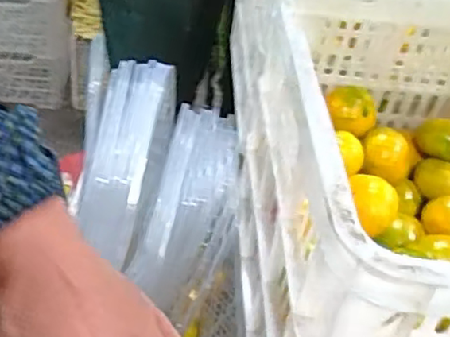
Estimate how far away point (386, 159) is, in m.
0.69
